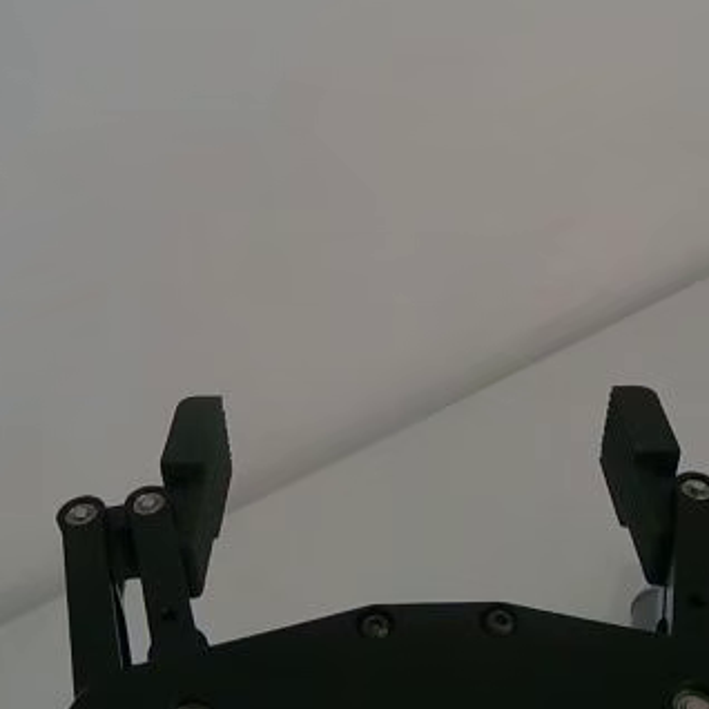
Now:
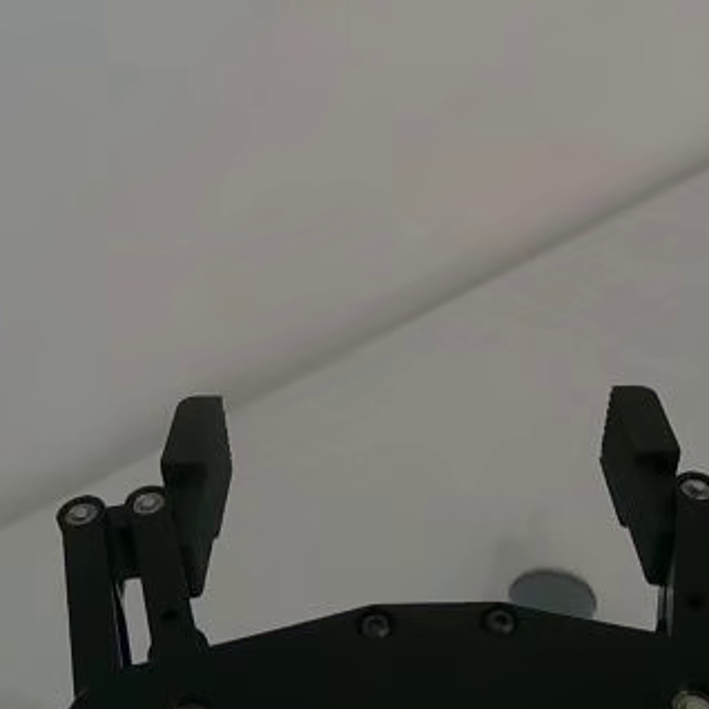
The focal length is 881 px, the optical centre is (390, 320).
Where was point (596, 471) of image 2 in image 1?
out of view
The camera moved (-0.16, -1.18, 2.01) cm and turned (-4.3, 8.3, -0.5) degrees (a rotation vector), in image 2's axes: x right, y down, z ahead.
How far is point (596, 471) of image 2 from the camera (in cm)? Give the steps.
In image 1: out of view, so can't triangulate
Depth by eye ≈ 29.4 cm
